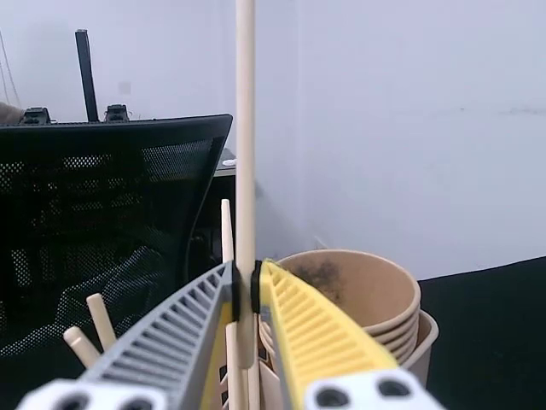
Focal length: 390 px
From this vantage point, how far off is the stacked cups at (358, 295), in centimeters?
Approximately 20.5 cm
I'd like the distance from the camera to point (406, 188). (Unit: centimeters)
Approximately 96.0 cm
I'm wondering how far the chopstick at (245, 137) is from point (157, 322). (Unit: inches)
Approximately 2.4 in
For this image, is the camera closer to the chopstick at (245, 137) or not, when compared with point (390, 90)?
Yes
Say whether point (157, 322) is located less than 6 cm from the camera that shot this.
No
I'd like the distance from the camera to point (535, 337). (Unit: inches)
Approximately 16.1 in
